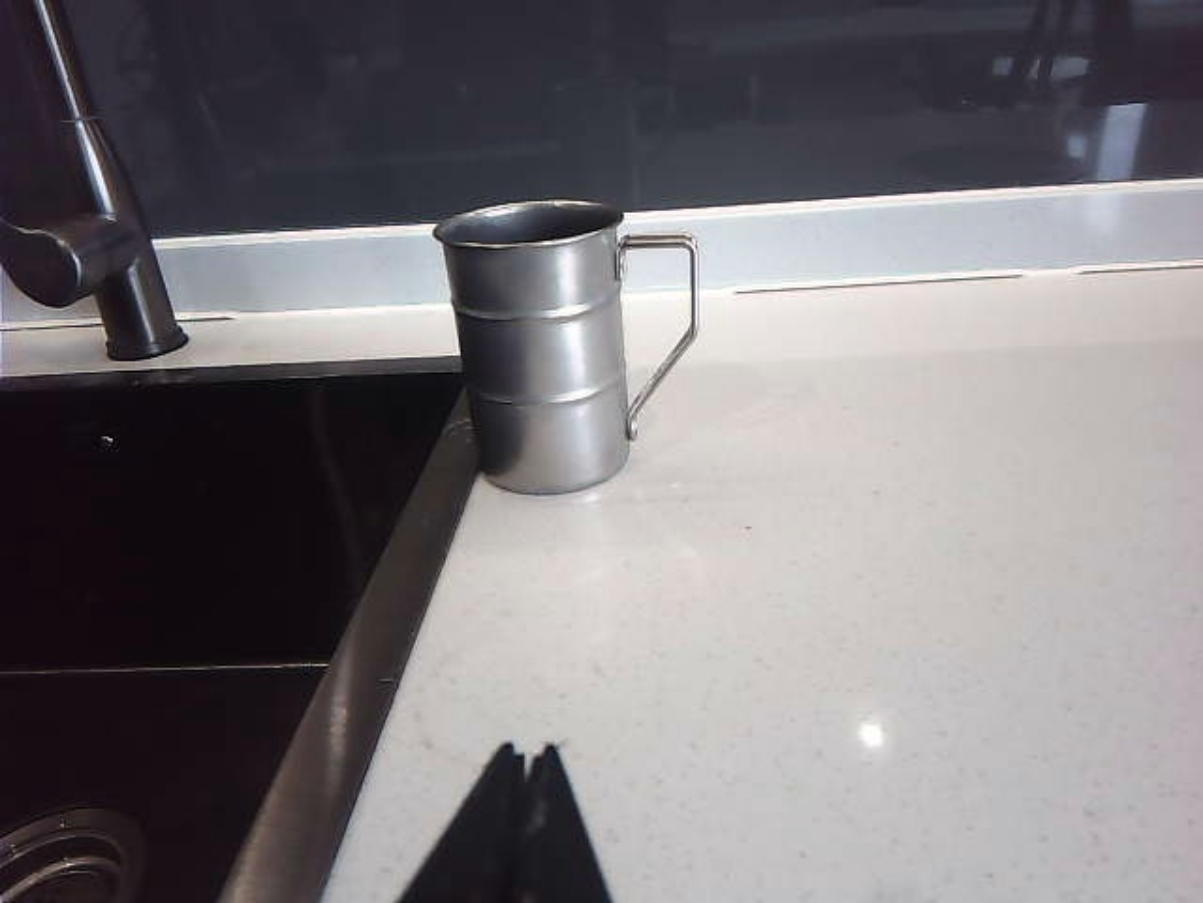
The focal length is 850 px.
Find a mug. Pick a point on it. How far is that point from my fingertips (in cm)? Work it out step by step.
Where the fingertips would meet: pixel (532, 782), depth ≈ 9.6 cm
Mug: pixel (540, 350), depth ≈ 32.3 cm
Forward = object depth − fingertip depth = 32.3 − 9.6 = 22.7 cm
Right of the fingertips ≈ -1.8 cm
Down from the fingertips ≈ -7.4 cm
Total distance = √(forward² + right² + down²) = √(22.7² + (-1.8)² + (-7.4)²) = 23.9 cm
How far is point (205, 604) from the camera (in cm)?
54.3
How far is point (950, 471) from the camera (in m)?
0.352
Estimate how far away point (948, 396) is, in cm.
41.8
